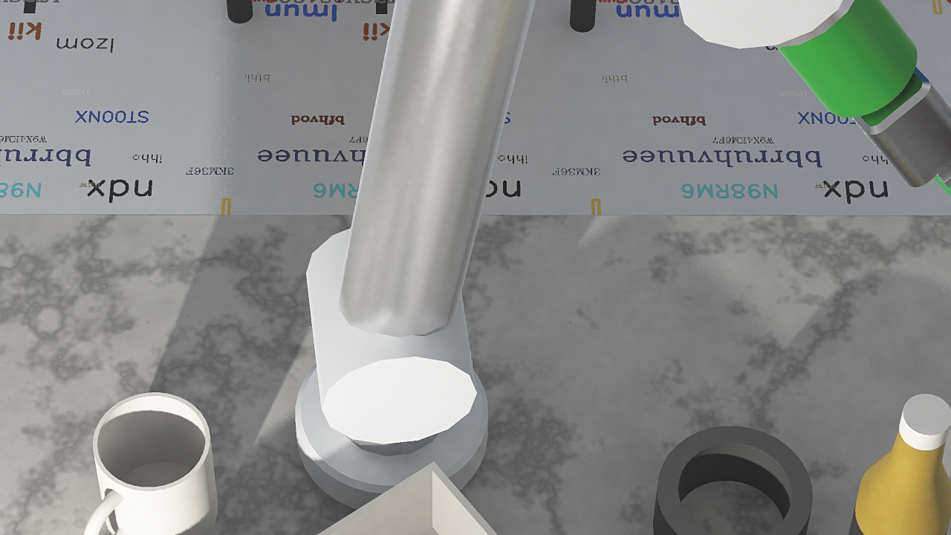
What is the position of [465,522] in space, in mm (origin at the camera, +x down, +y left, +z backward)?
(168, 7, -1896)

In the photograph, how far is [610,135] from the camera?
3.10 metres

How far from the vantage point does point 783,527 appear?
6.261 feet

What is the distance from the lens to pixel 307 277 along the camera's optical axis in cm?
192.3

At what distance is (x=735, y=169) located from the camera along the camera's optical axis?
3080 millimetres

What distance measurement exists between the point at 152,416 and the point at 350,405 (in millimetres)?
154

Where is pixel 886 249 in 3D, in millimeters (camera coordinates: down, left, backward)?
(-13, -300, -2104)

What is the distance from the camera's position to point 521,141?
3.10m

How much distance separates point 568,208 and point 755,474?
1.10m

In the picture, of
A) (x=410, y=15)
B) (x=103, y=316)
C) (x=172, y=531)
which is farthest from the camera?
(x=103, y=316)

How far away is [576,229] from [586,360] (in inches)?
4.59

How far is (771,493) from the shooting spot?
1.97 m

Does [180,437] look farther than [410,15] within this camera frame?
Yes

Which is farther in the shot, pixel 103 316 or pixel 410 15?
pixel 103 316

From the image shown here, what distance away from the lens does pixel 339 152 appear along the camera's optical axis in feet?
10.13

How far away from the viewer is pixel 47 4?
3.21 m

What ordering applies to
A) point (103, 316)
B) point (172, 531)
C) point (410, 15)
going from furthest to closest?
point (103, 316) → point (172, 531) → point (410, 15)

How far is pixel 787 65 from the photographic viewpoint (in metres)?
3.17

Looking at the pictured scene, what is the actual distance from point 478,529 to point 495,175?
1219 mm

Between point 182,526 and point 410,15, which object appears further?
point 182,526

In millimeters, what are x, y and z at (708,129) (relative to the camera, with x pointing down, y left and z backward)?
(-149, -252, -3112)

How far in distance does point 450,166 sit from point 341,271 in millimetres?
201

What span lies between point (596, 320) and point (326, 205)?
1.02 metres
